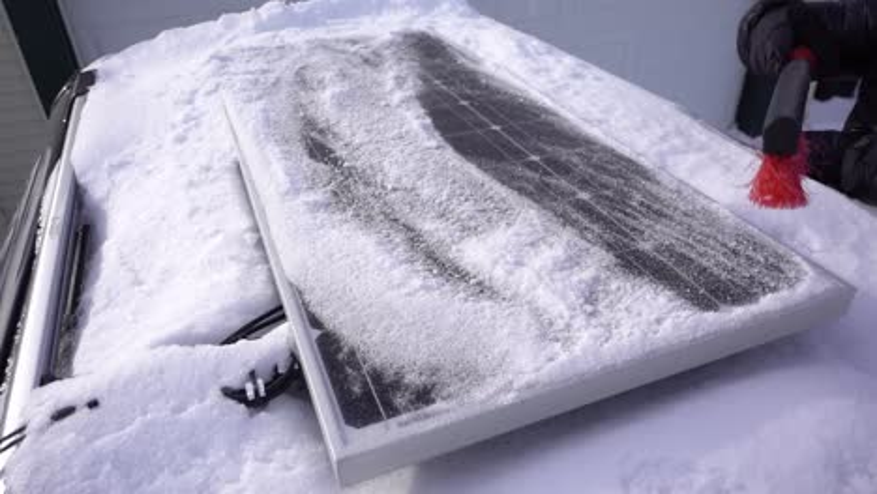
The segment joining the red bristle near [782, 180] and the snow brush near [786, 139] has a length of 3.6in.
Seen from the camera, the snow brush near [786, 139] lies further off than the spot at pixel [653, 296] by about 5.5in.
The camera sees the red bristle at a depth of 37.6in.
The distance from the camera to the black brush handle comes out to 34.7in.
